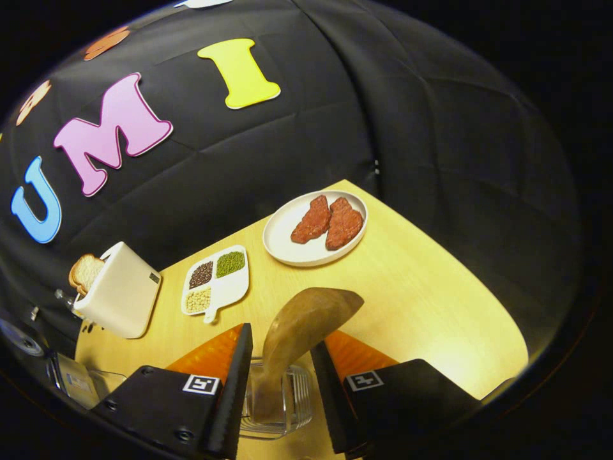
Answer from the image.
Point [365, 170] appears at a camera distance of 741 millimetres.
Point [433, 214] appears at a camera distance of 661 millimetres.
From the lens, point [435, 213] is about 651 millimetres away.
